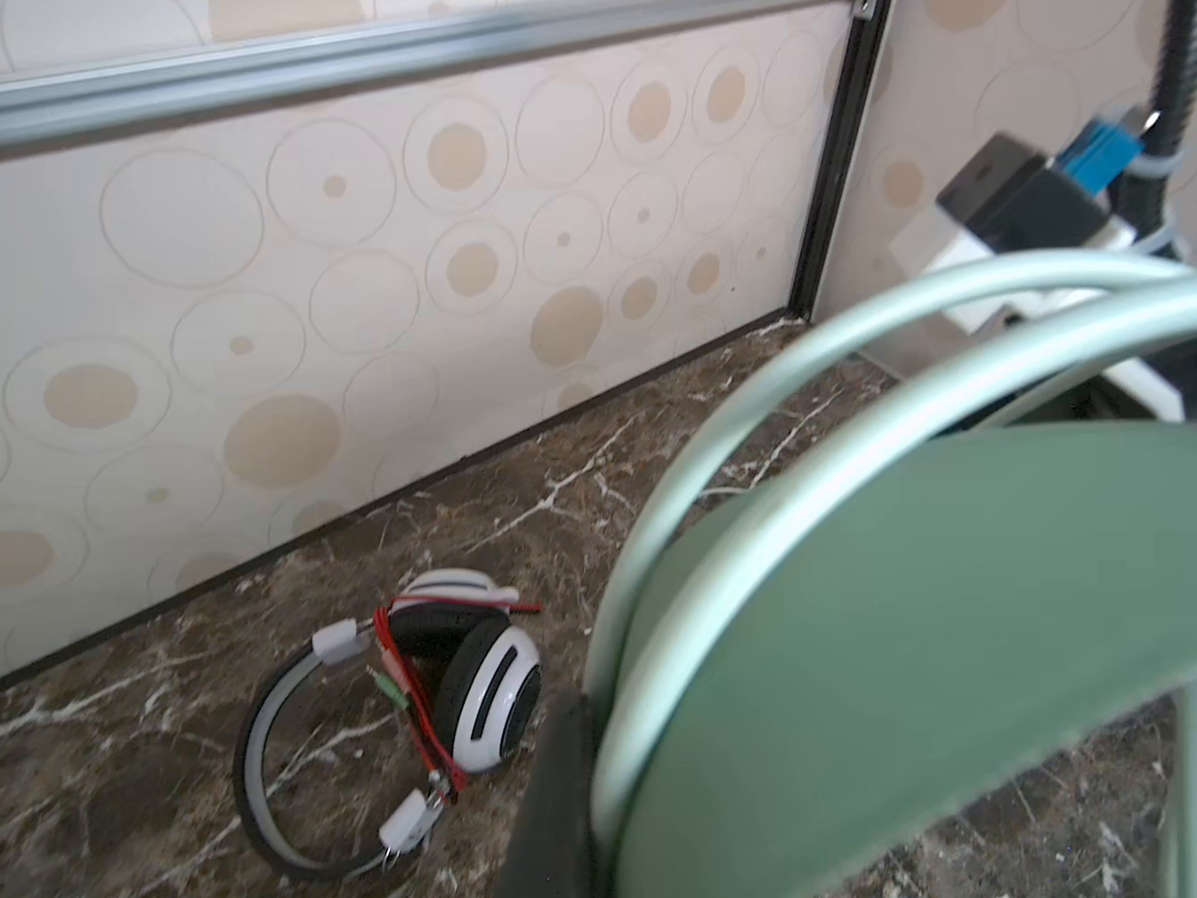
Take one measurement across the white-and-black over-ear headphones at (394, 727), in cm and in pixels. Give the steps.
Actual size ≈ 15.9 cm
Edges: (311, 642), (458, 792)
Apparent size = √((458 − 311)² + (792 − 642)²) = 210 px
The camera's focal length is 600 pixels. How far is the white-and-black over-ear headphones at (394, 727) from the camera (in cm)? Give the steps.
Distance from the camera = focal length × actual size / apparent size = 600 × 15.9 / 210 = 45.4 cm
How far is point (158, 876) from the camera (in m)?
0.424
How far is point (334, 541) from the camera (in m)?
0.630
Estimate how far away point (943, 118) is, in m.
0.725
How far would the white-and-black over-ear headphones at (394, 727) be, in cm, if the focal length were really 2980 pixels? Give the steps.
Distance from the camera = focal length × actual size / apparent size = 2980 × 15.9 / 210 = 225.6 cm
